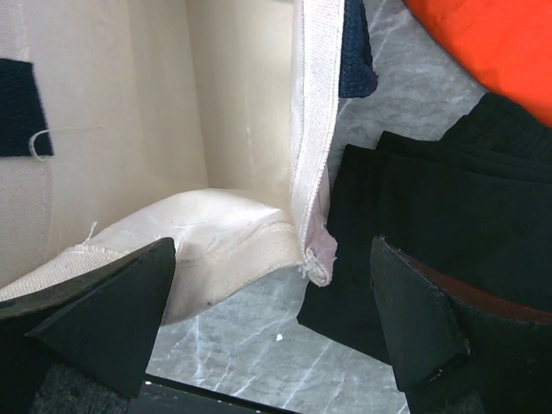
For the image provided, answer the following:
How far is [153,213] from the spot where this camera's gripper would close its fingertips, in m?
0.07

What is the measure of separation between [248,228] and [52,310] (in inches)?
3.35

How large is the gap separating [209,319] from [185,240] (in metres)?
0.23

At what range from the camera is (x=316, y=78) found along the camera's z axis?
0.11 metres

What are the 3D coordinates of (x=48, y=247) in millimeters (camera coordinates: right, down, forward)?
(-106, 19, 151)

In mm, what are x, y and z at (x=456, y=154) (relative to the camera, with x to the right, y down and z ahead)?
(158, -46, 306)

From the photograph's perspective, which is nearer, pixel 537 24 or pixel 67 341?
pixel 67 341

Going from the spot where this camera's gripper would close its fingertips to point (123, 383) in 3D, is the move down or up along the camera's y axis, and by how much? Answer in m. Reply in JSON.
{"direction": "down", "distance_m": 0.038}

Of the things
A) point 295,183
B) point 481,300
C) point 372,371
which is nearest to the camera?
point 481,300

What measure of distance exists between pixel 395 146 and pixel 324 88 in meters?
0.24

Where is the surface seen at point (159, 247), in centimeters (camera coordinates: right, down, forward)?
(-4.9, 1.7, 13.6)

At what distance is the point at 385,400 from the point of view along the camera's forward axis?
0.35 meters

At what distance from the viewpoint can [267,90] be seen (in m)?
0.36

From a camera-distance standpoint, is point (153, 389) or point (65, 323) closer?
point (65, 323)

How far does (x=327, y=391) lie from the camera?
35.2 centimetres

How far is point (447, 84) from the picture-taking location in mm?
350

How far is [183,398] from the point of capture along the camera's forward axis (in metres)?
0.36

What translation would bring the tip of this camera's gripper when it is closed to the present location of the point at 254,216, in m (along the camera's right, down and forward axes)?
(-0.007, -0.013, 0.006)

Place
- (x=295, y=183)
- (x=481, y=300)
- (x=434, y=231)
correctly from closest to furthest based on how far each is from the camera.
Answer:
1. (x=481, y=300)
2. (x=295, y=183)
3. (x=434, y=231)

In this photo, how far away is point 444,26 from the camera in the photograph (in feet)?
1.09

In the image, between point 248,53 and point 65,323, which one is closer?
point 65,323

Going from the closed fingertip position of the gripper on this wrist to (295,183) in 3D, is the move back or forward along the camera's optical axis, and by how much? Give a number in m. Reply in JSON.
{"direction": "back", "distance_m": 0.031}

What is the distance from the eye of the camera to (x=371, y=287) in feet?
1.08

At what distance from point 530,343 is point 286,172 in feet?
1.03

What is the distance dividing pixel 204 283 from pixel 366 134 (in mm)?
265

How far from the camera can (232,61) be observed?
36.1 cm

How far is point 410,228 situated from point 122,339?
280mm
